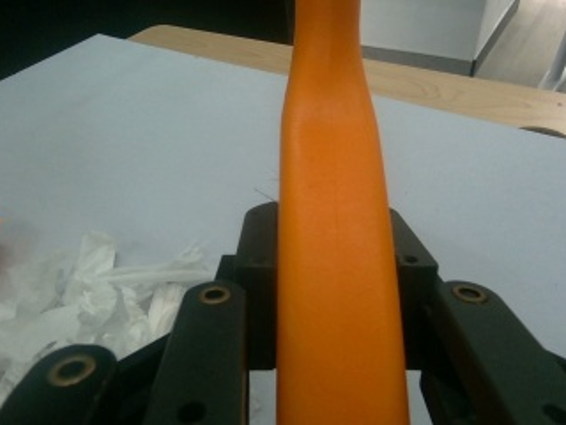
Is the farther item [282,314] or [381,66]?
[381,66]

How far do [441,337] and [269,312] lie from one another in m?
0.033

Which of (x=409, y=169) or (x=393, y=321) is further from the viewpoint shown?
(x=409, y=169)

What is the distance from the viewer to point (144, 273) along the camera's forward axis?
0.200m

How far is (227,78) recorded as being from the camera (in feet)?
1.274

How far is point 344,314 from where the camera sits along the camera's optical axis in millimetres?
69

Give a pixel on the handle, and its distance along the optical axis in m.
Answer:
(338, 266), 0.073 m

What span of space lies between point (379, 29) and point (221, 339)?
5.930ft

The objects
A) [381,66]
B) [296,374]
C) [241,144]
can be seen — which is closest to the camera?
[296,374]

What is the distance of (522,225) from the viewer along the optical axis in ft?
0.708

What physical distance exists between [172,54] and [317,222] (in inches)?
17.06

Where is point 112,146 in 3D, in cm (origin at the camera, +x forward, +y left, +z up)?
(32.6, 14.5, 5.6)

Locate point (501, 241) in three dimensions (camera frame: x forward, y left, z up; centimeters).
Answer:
(21.0, -12.0, -1.6)

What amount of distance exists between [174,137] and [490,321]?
30.0cm

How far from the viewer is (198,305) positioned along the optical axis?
0.070 m

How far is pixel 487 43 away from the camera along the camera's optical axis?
5.322 ft

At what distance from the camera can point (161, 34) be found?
1.847ft

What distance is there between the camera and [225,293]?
74 millimetres
